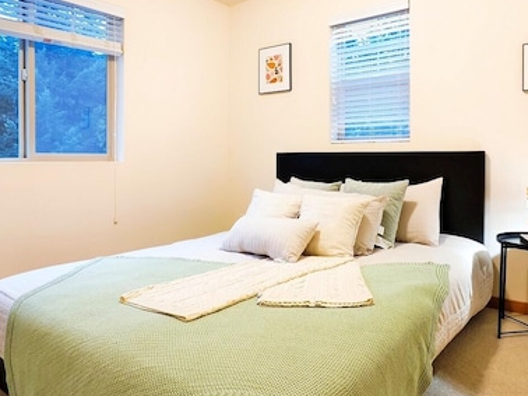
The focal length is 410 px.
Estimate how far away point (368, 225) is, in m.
2.408
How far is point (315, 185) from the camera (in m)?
3.045
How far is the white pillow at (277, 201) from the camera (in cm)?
258.4
